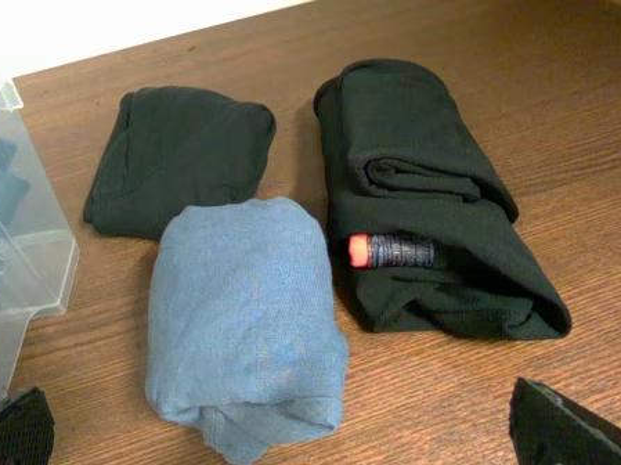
(1) Figure out the distance from the fingertips to the light-blue cloth at <246, 366>.
Solution: About 8.9 centimeters
(2) Please say distance from gripper finger tip until the black cloth at <412, 180>.
Solution: About 19.9 centimeters
